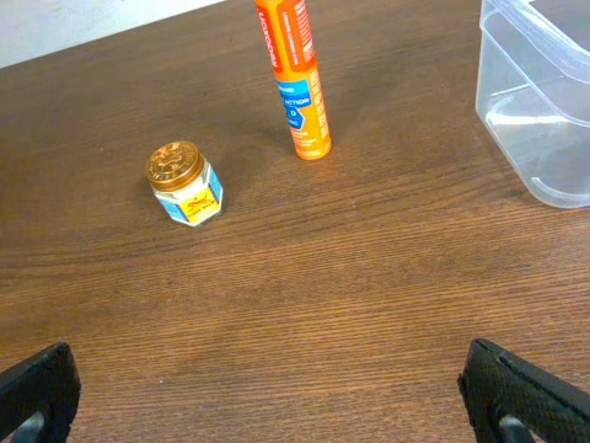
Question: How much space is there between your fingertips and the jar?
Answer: Around 18.7 cm

